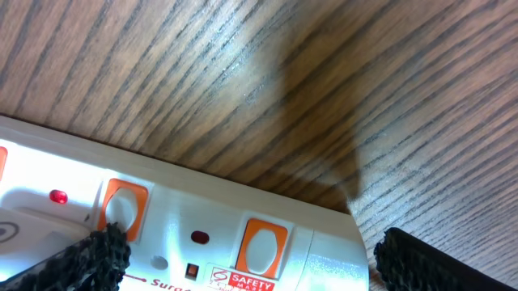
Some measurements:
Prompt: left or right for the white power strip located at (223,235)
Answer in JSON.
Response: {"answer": "left"}

